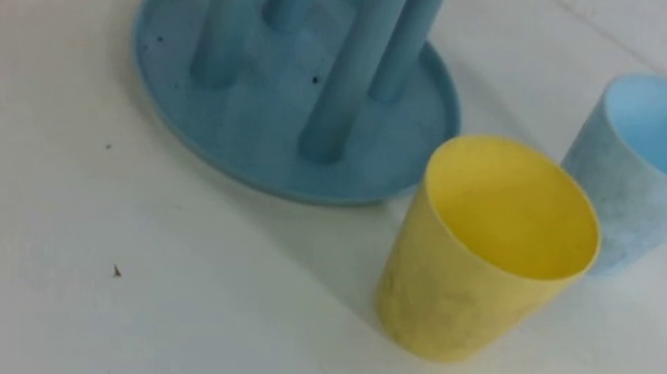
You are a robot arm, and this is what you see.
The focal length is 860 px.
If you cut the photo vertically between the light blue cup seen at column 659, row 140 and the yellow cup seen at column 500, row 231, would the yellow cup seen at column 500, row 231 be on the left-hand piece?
yes

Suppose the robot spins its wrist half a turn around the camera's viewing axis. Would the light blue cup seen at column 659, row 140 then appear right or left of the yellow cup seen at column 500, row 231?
left

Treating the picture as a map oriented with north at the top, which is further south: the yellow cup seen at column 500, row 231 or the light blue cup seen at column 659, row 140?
the yellow cup

